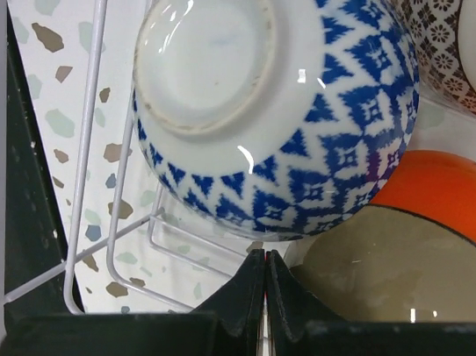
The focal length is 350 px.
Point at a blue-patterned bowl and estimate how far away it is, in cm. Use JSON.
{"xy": [275, 107], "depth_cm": 8.8}
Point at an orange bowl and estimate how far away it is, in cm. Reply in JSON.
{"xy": [445, 188], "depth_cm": 13.4}
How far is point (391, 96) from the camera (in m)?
0.097
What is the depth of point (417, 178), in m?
0.138
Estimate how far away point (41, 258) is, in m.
0.266
